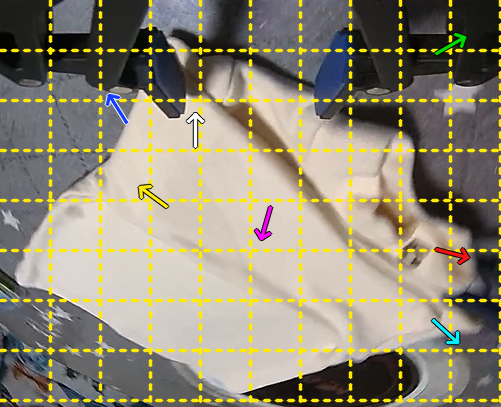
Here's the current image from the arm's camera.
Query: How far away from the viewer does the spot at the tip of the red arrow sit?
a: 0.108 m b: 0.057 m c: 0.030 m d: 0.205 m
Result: d
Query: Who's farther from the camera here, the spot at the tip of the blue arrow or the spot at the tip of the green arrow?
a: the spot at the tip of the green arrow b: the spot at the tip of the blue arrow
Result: b
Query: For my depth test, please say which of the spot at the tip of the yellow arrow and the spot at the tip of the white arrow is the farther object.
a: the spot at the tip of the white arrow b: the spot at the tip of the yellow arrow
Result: b
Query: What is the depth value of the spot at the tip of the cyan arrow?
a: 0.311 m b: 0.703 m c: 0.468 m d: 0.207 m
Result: a
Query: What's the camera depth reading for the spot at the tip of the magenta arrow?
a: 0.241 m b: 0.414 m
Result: a
